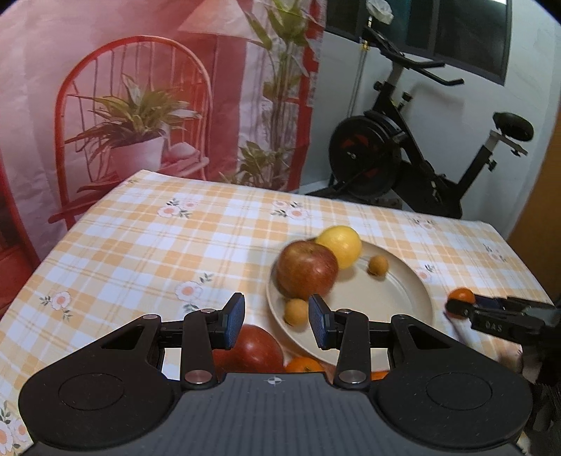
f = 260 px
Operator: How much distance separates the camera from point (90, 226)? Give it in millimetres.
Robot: 349 millimetres
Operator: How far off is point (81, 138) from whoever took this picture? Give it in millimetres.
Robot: 401 millimetres
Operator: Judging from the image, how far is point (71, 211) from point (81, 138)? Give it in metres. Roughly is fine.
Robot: 0.16 metres
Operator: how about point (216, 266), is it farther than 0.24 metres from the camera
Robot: yes
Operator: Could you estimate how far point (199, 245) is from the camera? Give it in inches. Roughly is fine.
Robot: 14 inches
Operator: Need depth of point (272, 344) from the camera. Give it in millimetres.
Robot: 188 millimetres
